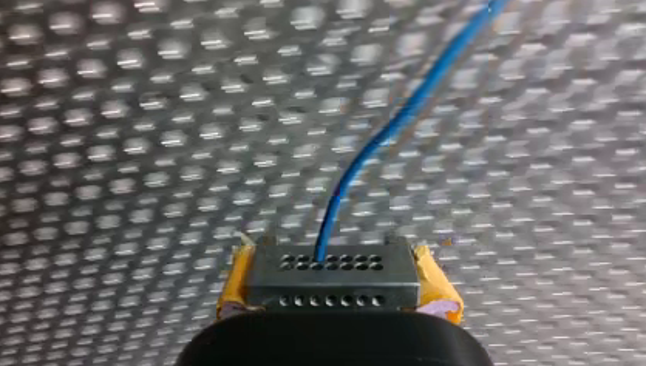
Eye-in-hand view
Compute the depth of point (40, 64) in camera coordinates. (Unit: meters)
about 0.210 m
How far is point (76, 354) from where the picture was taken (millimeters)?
about 323 mm
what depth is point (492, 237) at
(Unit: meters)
about 0.252 m
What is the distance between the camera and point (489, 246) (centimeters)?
about 25.6 cm
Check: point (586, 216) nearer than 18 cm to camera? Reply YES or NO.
NO
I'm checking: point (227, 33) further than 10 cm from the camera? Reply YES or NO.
YES
